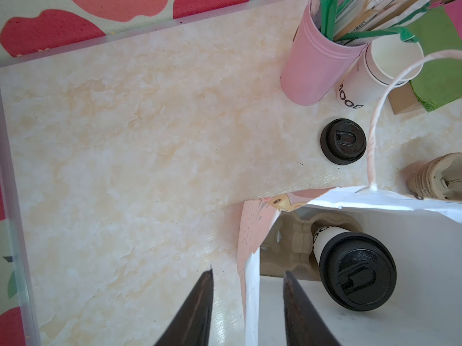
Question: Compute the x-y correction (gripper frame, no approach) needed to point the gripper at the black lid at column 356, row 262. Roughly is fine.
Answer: right: 13cm and down: 11cm

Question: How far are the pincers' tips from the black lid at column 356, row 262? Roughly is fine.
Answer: 20cm

